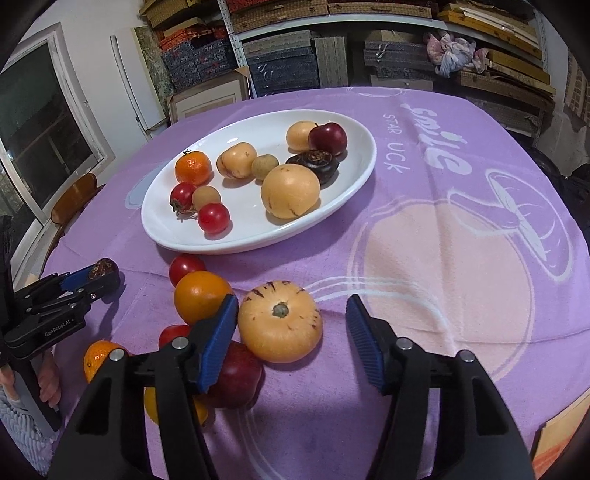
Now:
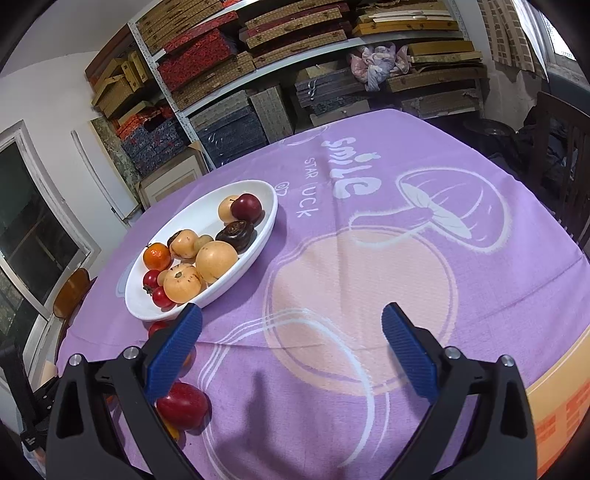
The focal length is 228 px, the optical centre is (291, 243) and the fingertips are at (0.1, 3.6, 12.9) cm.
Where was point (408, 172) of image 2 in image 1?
[495, 171]
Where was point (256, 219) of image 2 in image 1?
[338, 155]
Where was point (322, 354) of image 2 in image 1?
[439, 343]
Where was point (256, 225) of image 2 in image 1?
[339, 162]
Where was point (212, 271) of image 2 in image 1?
[292, 202]
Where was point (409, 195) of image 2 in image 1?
[499, 193]
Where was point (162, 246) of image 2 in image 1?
[203, 157]
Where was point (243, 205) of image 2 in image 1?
[329, 134]
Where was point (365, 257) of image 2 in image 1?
[466, 240]
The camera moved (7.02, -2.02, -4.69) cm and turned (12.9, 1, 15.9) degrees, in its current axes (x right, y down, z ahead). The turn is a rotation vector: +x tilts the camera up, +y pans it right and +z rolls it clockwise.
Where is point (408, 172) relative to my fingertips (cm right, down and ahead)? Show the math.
Same point in image 1: (495, 171)
Lens distortion: too large to triangulate
Depth by eye ≈ 25.9 cm
Right of the camera ≈ 15.4 cm
Down from the camera ≈ -9.2 cm
From the fingertips = (right, down, depth) - fingertips = (15.4, -9.2, 25.9) - (0.1, 3.6, 12.9) = (15.3, -12.8, 13.0) cm
Between the fingers? no
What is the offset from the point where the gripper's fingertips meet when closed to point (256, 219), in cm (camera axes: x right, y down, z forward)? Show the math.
Same point in image 1: (338, 155)
Lens distortion: small
With the camera's turn undone = (338, 155) rotated by (-12.9, -1, -15.9) degrees = (314, 202)
Disparity in x = 314 - 256 = 58 px
Pixels from centre = 314 - 291 = 23 px
Depth = (focal length · move right - pixels from centre · move ahead) / disparity = (228 · 7.02 - 23 · (-4.69)) / 58 = (1600.56 - (-107.87)) / 58 = 1708.43 / 58 = 29.5 cm
Right of the camera = (x - centre x) · depth / focal length = (256 - 291) · 29.5 / 228 = -4.5 cm
Down from the camera = (y - centre y) · depth / focal length = (219 - 243) · 29.5 / 228 = -3.1 cm
From the fingertips = (right, down, depth) - fingertips = (-4.5, -3.1, 29.5) - (0.1, 3.6, 12.9) = (-4.6, -6.7, 16.6) cm
Between the fingers? no
